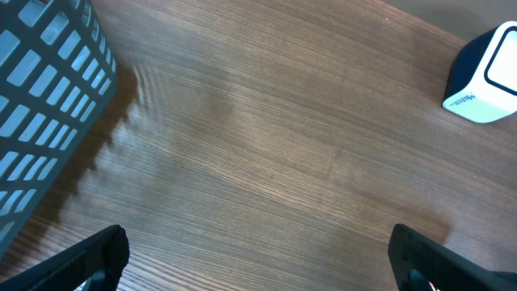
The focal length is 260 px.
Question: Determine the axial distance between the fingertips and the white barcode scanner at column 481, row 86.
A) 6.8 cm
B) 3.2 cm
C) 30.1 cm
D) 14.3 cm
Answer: C

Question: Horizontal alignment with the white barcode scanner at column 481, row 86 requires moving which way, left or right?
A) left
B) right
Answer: B

